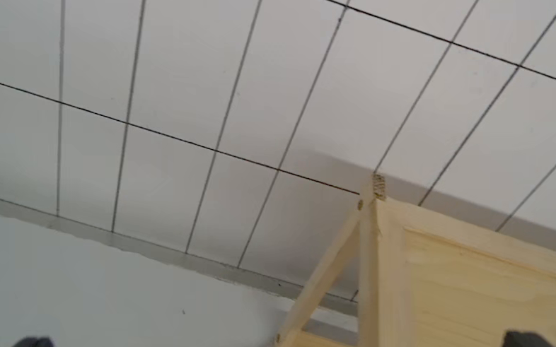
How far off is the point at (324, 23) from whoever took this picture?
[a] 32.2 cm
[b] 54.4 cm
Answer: a
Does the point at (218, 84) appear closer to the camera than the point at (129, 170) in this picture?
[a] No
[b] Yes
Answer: b
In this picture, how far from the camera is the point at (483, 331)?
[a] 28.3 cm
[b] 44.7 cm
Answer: a
